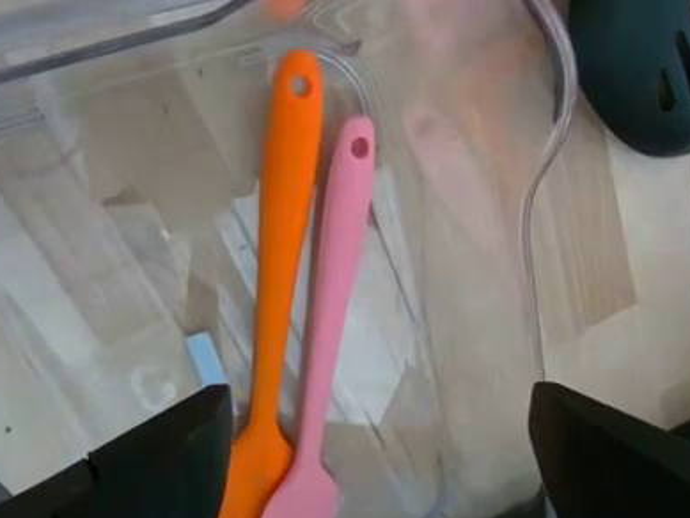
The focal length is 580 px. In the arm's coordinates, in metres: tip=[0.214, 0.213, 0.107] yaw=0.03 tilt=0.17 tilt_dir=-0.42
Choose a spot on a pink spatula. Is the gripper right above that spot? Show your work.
Pink spatula: pixel (329, 337)
Going straight down, the gripper lands at: (324, 240)
Offset right in the image ≈ 0.002 m
Offset up in the image ≈ -0.042 m
Image right, in the arm's axes = (cos(yaw), sin(yaw)) = (cos(0.03), sin(0.03)) = (1.000, 0.030)
Image up, in the arm's axes = (-sin(yaw), cos(yaw)) = (-0.030, 1.000)
Move = offset right · image right + offset up · image up = 0.002 · (1.000, 0.030) + (-0.042) · (-0.030, 1.000) = (0.003, -0.042) m
Goal = tip + move = (0.214, 0.213) + (0.003, -0.042) = (0.217, 0.171) m
Length of the move = √(0.003² + (-0.042)²) = 0.042 m
Lined up (within 0.02 m)? 0.042 ≥ 0.02, so no
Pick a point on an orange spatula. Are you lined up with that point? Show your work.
Orange spatula: pixel (277, 266)
Going straight down, the gripper lands at: (324, 240)
Offset right in the image ≈ -0.016 m
Offset up in the image ≈ -0.010 m
Image right, in the arm's axes = (cos(yaw), sin(yaw)) = (cos(0.03), sin(0.03)) = (1.000, 0.030)
Image up, in the arm's axes = (-sin(yaw), cos(yaw)) = (-0.030, 1.000)
Move = offset right · image right + offset up · image up = -0.016 · (1.000, 0.030) + (-0.010) · (-0.030, 1.000) = (-0.016, -0.010) m
Goal = tip + move = (0.214, 0.213) + (-0.016, -0.010) = (0.198, 0.203) m
Length of the move = √((-0.016)² + (-0.010)²) = 0.019 m
Lined up (within 0.02 m)? 0.019 < 0.02, so yes
